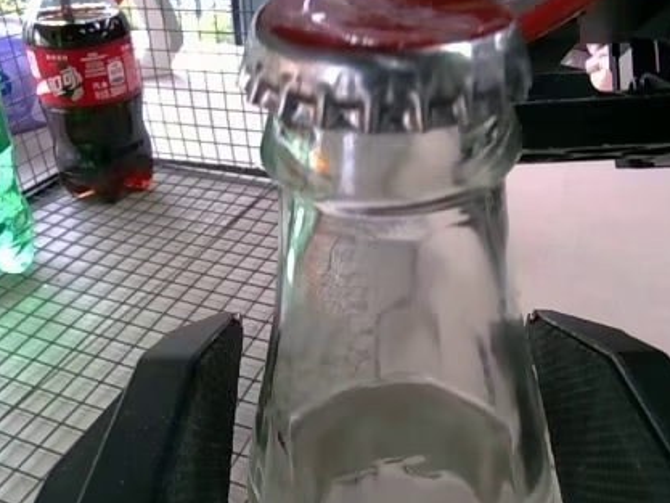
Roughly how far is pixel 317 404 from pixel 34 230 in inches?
13.56

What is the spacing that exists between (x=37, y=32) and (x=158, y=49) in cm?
27.2

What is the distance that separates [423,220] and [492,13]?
2.6cm

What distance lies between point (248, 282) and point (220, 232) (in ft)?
0.194

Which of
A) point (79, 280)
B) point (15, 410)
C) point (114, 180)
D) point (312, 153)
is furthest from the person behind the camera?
point (114, 180)

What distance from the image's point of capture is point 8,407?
0.253 metres

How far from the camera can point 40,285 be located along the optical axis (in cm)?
32.7

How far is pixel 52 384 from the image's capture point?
0.265 m

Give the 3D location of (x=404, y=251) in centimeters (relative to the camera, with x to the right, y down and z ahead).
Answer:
(0.8, 0.0, 7.8)

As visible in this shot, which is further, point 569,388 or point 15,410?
point 15,410

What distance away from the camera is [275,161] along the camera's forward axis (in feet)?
0.260

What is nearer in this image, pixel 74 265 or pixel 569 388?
pixel 569 388

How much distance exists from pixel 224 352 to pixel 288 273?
0.061 ft

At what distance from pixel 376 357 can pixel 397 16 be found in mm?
42

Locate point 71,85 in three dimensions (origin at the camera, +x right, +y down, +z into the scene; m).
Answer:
(-0.149, -0.094, 0.362)

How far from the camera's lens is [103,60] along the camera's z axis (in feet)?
1.188

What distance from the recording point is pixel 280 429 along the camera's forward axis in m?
0.086

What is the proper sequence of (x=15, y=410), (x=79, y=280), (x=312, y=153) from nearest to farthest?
(x=312, y=153)
(x=15, y=410)
(x=79, y=280)

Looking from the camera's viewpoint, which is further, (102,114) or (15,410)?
(102,114)

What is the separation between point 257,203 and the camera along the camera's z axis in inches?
16.02

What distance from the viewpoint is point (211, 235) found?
0.373m

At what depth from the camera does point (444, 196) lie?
0.080 m

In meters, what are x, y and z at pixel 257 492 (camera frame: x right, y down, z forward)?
(-0.012, 0.036, 0.093)
